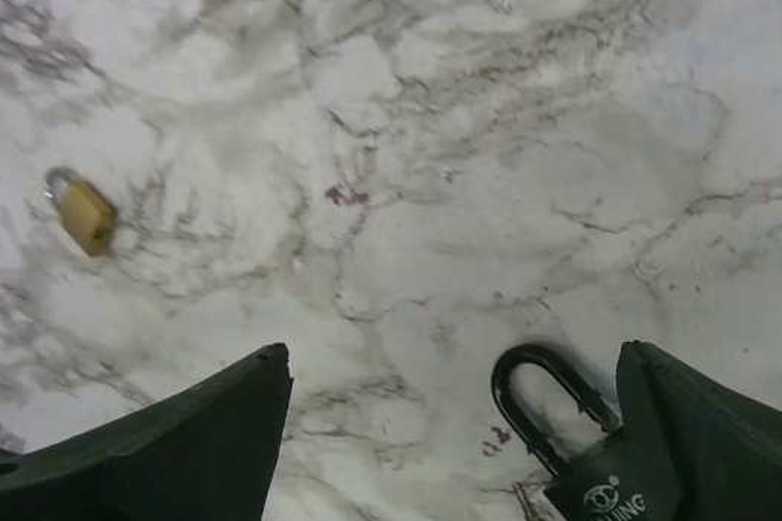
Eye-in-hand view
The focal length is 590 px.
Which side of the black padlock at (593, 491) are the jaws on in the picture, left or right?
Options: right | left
left
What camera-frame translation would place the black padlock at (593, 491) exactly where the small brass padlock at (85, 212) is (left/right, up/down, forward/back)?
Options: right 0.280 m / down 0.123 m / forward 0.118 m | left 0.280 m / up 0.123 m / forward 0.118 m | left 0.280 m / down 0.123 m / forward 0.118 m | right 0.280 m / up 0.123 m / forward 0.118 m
left 0.280 m / up 0.123 m / forward 0.118 m
